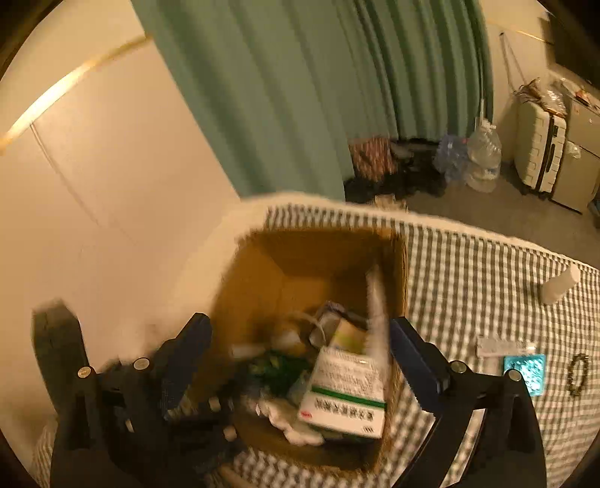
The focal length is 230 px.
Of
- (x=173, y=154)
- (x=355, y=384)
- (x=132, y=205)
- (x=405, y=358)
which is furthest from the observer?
(x=173, y=154)

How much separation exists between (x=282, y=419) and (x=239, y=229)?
44.0 cm

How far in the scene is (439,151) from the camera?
118.7cm

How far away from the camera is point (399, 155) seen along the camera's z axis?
1465 mm

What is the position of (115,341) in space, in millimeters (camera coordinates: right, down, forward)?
(-428, 209, 380)

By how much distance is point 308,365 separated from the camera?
29.5 centimetres

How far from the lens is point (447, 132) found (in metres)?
1.431

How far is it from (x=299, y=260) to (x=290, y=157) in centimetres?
60.5

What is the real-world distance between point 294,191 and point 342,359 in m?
0.802

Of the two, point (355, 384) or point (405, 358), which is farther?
point (355, 384)

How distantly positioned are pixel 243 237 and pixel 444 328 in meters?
0.334

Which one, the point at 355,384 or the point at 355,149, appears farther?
the point at 355,149

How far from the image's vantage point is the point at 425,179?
1253 millimetres

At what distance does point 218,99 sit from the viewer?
1.848 feet

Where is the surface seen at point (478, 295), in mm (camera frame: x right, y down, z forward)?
(292, 71, 290)

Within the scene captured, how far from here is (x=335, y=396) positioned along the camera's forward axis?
16.5 centimetres

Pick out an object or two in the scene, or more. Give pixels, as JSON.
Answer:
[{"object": "pale suitcase", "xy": [538, 150]}, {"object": "white bottle", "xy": [561, 283]}]

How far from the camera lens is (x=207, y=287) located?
0.483 metres
